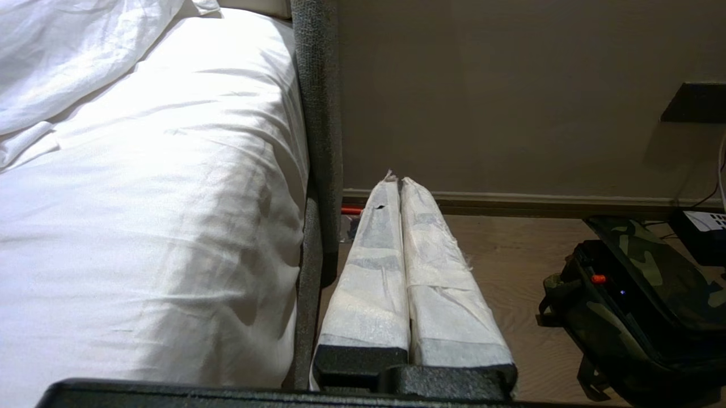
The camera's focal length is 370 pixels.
i need the depth for the spot at 286,161
Report lengths in centimeters. Return JSON.
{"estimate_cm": 43.6}
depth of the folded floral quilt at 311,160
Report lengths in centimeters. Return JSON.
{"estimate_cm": null}
How much is the distance from the white bed at 147,199 to the spot at 349,25 in centimeters? Return JSON.
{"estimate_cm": 58.9}
